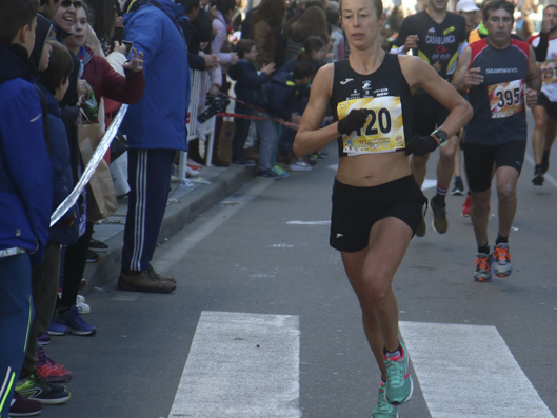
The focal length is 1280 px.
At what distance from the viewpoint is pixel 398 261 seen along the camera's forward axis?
18.3 feet

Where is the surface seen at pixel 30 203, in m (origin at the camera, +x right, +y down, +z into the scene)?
(-0.92, -0.02, 4.76)

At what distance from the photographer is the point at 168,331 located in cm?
718

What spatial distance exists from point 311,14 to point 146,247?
303 inches

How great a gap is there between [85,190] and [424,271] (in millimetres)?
3578

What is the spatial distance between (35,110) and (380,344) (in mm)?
1898

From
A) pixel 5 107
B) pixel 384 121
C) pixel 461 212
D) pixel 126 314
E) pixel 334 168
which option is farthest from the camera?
pixel 334 168

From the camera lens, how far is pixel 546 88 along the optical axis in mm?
14619

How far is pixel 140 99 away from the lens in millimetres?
7340

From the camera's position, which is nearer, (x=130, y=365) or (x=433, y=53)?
(x=130, y=365)

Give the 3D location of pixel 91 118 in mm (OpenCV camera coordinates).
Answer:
(-956, -463, 6550)

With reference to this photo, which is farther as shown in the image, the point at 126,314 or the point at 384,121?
the point at 126,314

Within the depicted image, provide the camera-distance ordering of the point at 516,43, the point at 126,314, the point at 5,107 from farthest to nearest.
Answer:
the point at 516,43, the point at 126,314, the point at 5,107

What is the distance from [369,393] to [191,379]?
85cm

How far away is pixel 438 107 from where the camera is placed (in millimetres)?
6400

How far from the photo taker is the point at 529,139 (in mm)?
21755

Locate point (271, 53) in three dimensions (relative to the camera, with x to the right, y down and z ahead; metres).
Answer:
(-0.09, -1.92, 15.70)

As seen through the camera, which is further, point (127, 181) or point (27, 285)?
point (127, 181)

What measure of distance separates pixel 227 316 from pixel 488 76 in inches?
128

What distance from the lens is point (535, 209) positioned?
13109mm

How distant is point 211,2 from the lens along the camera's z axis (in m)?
14.9

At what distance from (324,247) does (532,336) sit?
3101 mm

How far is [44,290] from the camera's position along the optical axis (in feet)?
19.3
